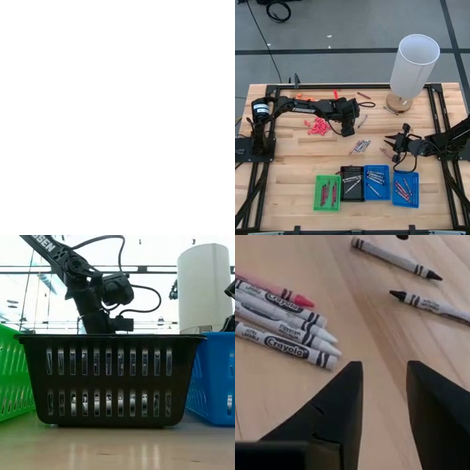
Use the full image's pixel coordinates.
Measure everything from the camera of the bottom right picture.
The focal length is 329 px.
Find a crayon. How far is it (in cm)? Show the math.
Position in the image: (389, 256)
Endpoints: (351, 240), (442, 280)
Size in pixels = sqrt((442 - 351)**2 + (280 - 240)**2) = 99 px
Physical size ~ 9.3 cm
Distance from the camera = focal length * physical size / size in pixels = 329 * 9.3 / 99 = 30.9 cm
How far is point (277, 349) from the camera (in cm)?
20.3
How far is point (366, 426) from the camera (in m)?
0.18
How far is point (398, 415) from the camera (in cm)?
19.2
